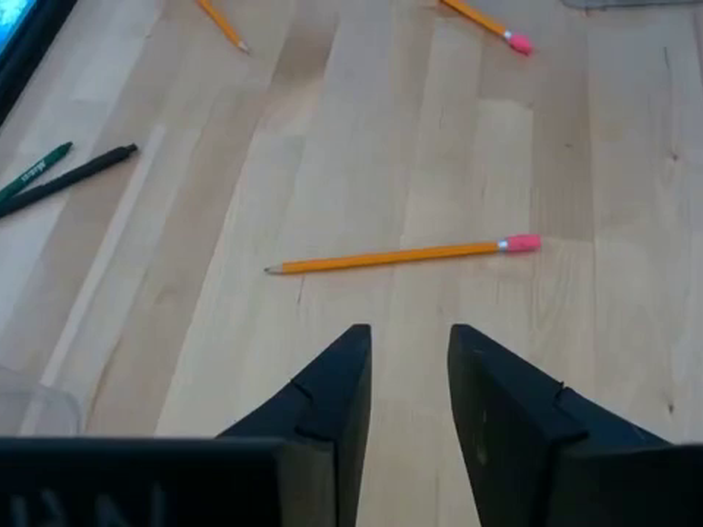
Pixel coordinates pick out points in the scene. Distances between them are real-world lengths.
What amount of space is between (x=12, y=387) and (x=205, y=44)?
1.138 ft

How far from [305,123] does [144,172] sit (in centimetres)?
14.5

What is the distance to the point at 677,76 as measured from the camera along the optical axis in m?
0.402

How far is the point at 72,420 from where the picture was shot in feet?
1.070

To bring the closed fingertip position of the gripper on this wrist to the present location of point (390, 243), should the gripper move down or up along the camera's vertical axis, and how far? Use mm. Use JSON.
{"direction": "up", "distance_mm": 35}

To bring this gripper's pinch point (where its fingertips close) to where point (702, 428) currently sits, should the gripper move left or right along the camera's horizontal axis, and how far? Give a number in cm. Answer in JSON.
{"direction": "right", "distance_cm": 20.5}

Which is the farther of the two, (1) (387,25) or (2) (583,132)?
(1) (387,25)

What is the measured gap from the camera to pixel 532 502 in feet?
0.210

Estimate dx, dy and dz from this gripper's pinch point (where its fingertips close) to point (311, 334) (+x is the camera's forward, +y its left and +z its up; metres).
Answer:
(0.227, 0.042, -0.030)

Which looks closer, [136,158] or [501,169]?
[501,169]

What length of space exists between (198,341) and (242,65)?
27.2cm

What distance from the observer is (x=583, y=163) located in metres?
0.375

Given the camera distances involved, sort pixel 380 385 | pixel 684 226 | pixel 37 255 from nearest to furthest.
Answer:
pixel 380 385, pixel 684 226, pixel 37 255

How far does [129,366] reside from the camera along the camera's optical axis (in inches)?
13.36

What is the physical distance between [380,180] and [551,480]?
0.341 metres

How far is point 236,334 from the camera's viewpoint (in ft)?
1.121

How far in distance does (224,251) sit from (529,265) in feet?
0.756

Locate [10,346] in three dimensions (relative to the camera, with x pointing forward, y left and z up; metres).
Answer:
(0.355, 0.250, -0.061)

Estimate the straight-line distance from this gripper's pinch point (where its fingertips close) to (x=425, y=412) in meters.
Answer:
0.214

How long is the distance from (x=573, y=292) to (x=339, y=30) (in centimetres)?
33.1

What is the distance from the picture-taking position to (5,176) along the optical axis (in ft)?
1.397

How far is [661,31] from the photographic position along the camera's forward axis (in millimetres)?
426

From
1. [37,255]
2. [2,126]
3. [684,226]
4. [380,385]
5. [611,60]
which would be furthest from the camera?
[2,126]

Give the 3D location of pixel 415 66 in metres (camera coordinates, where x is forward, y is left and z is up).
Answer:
(0.436, -0.059, 0.182)

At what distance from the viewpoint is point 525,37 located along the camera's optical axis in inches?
17.21

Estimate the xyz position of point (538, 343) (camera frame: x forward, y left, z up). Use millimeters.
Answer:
(317, -127, -54)

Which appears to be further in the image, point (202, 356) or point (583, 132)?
point (583, 132)
